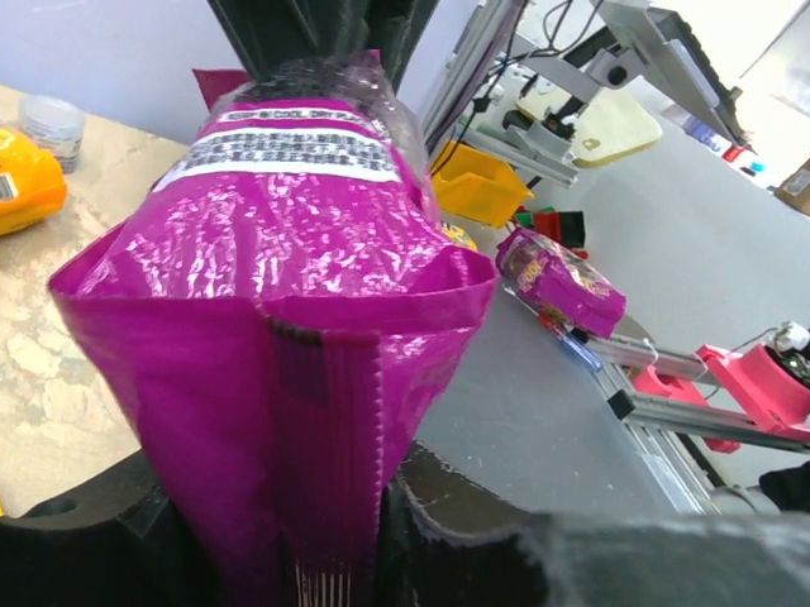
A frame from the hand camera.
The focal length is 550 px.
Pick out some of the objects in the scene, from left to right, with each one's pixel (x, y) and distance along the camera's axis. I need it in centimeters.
small clear plastic container: [56, 125], 51.3 cm
yellow plastic bin: [473, 185], 86.7 cm
blue pen: [587, 357], 70.2 cm
pink plastic bracket: [648, 381], 72.1 cm
monitor: [672, 58], 54.9 cm

